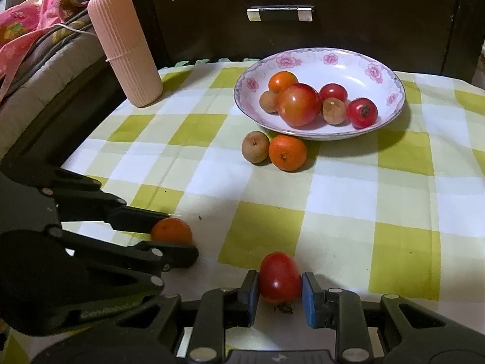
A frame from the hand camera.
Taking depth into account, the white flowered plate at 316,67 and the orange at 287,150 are 171 millimetres apart.
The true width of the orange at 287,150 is 34 millimetres.
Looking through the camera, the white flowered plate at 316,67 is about 300 millimetres away.
